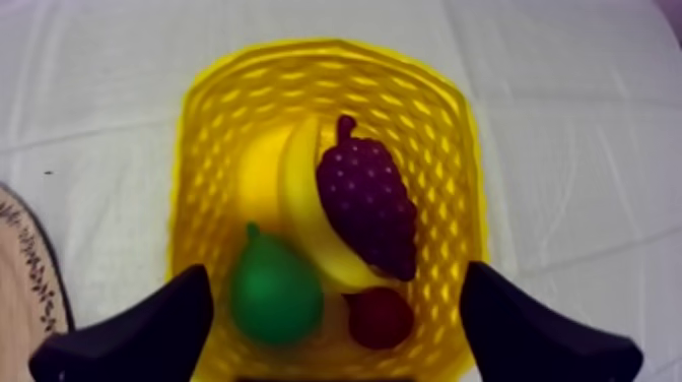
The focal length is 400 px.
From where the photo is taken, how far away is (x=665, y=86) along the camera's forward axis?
0.440 m

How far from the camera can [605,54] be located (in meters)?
0.424

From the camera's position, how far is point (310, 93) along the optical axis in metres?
0.284

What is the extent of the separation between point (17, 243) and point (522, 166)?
473 millimetres

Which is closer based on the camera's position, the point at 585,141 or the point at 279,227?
the point at 279,227

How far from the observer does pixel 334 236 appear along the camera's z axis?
0.277 m

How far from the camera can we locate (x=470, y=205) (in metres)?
0.243

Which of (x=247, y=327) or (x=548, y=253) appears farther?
(x=548, y=253)

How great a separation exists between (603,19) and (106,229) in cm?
65.2

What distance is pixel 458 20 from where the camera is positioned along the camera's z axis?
1.270 ft

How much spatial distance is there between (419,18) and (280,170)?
22.3 centimetres

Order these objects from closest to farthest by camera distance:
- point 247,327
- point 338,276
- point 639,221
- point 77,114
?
point 247,327 → point 338,276 → point 77,114 → point 639,221

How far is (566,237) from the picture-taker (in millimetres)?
344

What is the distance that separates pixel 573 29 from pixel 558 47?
0.054m

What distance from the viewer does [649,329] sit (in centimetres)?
33.4

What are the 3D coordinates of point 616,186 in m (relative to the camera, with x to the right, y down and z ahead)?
(0.297, -0.007, 0.371)

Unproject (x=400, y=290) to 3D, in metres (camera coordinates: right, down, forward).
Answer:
(0.036, 0.072, 0.285)

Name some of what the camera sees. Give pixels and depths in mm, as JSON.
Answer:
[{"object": "small red fruit", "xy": [381, 318], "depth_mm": 258}, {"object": "banana", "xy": [300, 203], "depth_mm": 277}, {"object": "yellow basket", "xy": [325, 57], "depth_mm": 246}, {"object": "green pear", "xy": [275, 296], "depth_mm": 234}]
